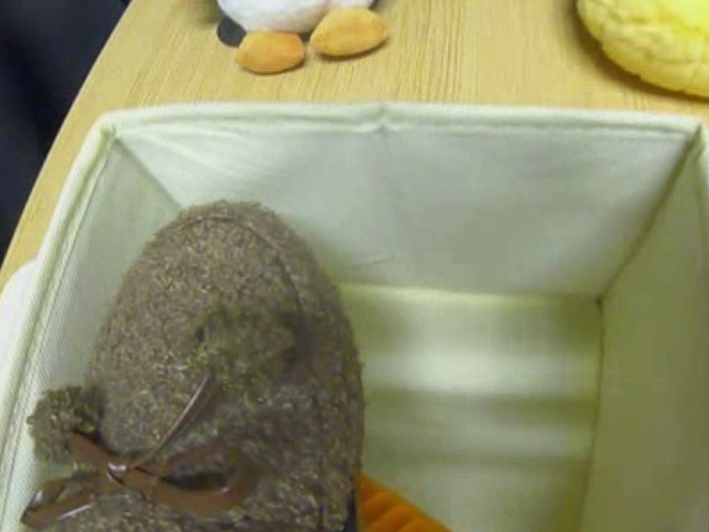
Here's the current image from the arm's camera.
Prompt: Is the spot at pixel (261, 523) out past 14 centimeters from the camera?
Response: no

